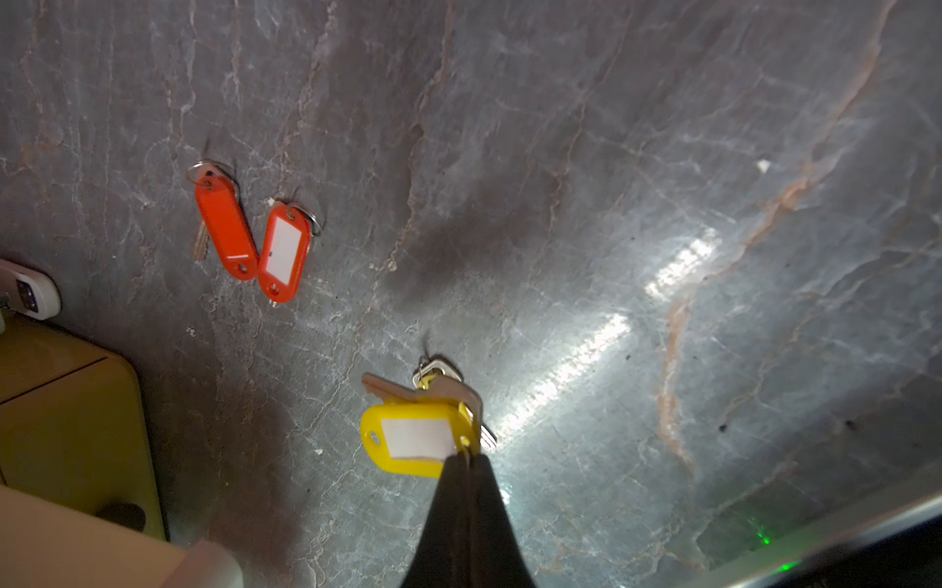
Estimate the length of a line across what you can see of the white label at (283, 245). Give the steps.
True span ≈ 2.9 cm
Opposite edges: (276, 279), (289, 223)
Span in pixels = √((289 - 276)² + (279 - 223)²) = 57 px
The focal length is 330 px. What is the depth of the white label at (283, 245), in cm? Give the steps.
Depth = focal length × true span / span in pixels = 330 × 2.9 / 57 = 16.8 cm
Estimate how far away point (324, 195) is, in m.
0.149
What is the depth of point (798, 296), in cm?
11.7
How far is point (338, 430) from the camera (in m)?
0.194
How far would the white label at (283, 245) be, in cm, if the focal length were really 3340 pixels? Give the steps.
Depth = focal length × true span / span in pixels = 3340 × 2.9 / 57 = 169.9 cm
